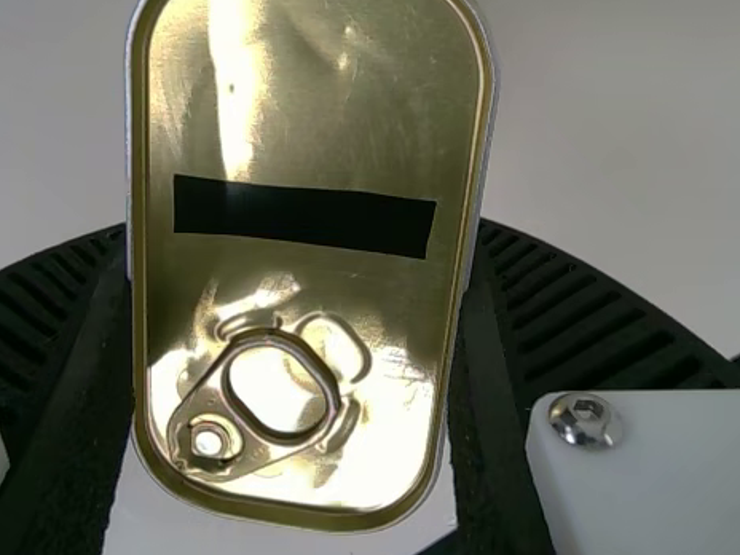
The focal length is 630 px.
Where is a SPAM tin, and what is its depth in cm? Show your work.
Position in the image: (310, 101)
Edges: (128, 215), (472, 258)
Size in the image = √((472 − 128)² + (258 − 215)²) = 347 px
Physical size ≈ 5.4 cm
Depth = focal length × physical size / size in the image = 630 × 5.4 / 347 = 9.8 cm
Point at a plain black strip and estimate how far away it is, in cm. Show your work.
Position in the image: (305, 217)
Edges: (175, 201), (431, 229)
Size in the image = √((431 − 175)² + (229 − 201)²) = 258 px
Physical size ≈ 4.0 cm
Depth = focal length × physical size / size in the image = 630 × 4.0 / 258 = 9.8 cm
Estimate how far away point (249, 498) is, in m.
0.10
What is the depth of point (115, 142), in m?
0.24
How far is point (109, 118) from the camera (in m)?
0.24
